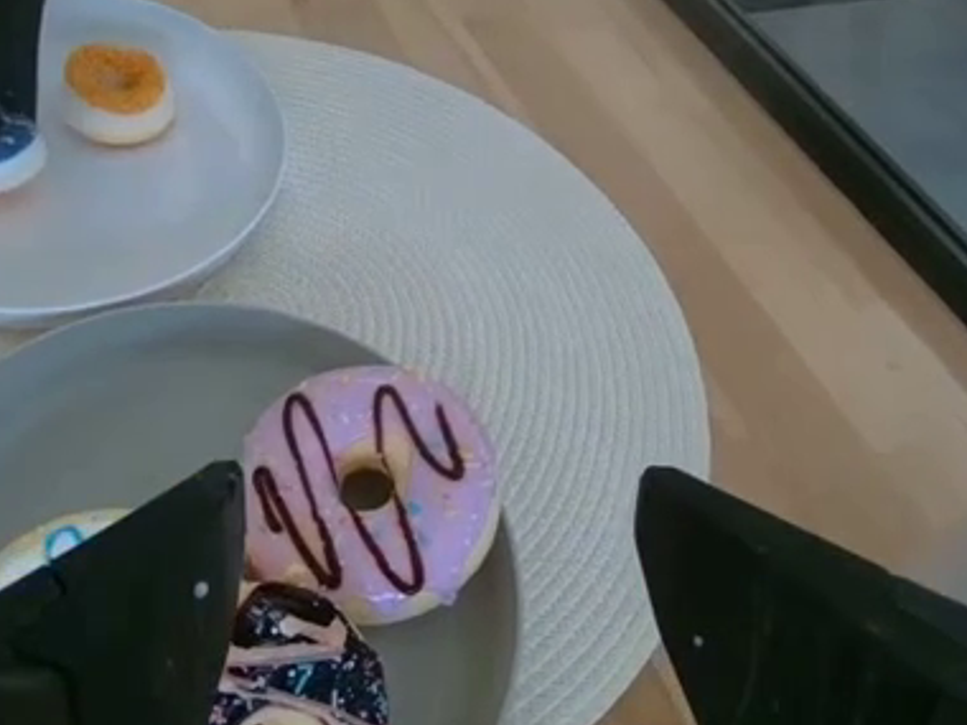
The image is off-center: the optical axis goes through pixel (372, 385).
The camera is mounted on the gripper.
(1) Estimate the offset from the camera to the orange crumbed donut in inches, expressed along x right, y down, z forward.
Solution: (-4.3, -5.2, 13.9)
